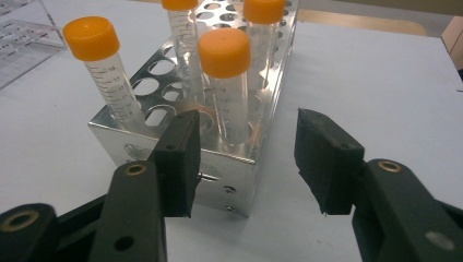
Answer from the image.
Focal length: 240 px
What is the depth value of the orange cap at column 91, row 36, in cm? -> It's about 10.0 cm away.
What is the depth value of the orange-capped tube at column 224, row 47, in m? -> 0.091 m from the camera.
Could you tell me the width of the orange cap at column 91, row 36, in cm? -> I'd estimate 2.0 cm.
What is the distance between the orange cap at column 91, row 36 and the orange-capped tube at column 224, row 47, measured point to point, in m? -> roughly 0.058 m
